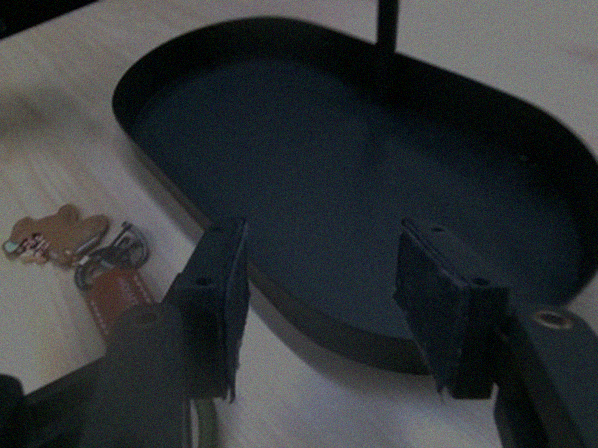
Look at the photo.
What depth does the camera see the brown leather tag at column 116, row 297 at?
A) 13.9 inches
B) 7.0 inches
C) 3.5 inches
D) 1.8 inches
B)

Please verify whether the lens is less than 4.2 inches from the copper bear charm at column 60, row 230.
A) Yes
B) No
B)

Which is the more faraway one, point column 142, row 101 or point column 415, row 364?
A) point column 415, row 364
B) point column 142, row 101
B)

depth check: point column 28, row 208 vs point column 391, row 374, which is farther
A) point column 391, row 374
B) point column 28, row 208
B)

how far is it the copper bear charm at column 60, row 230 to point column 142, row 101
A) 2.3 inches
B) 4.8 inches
B)

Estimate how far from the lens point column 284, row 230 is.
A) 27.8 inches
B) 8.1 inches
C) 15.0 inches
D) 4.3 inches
B)

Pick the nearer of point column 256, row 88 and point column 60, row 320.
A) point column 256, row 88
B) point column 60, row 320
B)

